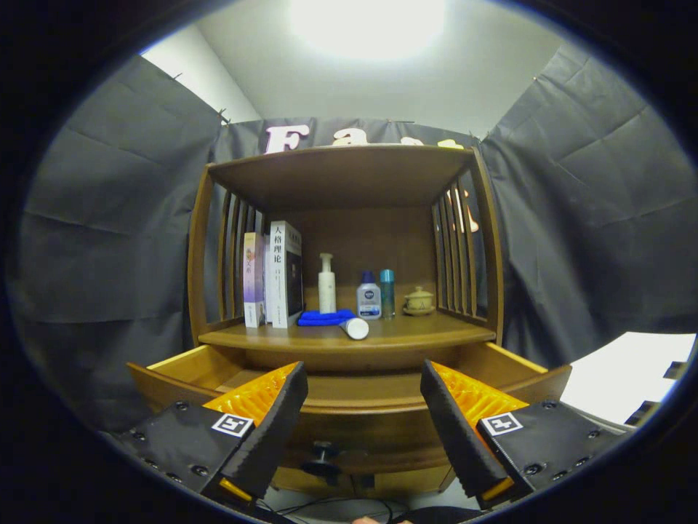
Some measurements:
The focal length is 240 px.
- Along the viewing direction, how far away is the surface at x=216, y=330 (metres)?
- approximately 0.420 m
- Along the viewing direction, how far away is the surface at x=377, y=104 (metres)?
- approximately 2.109 m
- Along the viewing direction, how far away is the surface at x=535, y=277 (metres)?
- approximately 0.804 m
- Along the viewing direction, how far away is the surface at x=298, y=249 (metres)?
- approximately 0.636 m
- Along the viewing direction, how far away is the surface at x=482, y=335 (metres)?
- approximately 0.326 m
- Along the viewing direction, how far away is the surface at x=218, y=167 (metres)?
- approximately 0.404 m
- what depth is the surface at x=497, y=156 at
Give it in metres.
- approximately 1.170 m
